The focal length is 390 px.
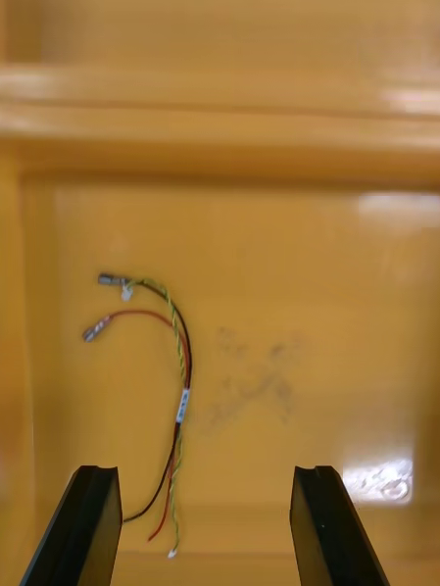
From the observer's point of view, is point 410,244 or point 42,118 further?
point 410,244

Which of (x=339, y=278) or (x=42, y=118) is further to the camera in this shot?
(x=339, y=278)

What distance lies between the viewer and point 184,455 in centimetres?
26.4

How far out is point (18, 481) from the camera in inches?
9.78

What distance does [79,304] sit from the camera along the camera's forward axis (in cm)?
24.2

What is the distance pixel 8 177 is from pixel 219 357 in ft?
0.547

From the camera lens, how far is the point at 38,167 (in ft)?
0.733

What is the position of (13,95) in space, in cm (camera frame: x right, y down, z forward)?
(-9.1, -8.7, 16.6)

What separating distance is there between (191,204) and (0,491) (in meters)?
0.205

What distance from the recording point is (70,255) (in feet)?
0.776

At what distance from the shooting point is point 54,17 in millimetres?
213

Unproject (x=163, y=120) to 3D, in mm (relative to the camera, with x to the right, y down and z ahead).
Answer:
(-25, -75, 166)

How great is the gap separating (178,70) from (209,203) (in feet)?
0.257

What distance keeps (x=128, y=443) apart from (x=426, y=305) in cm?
21.8

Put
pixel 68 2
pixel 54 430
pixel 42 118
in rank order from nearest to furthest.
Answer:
pixel 42 118
pixel 68 2
pixel 54 430

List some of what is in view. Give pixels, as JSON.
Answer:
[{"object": "red-and-yellow cable", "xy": [182, 401]}]

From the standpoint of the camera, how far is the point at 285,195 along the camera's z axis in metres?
0.238

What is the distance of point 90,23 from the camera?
215 millimetres
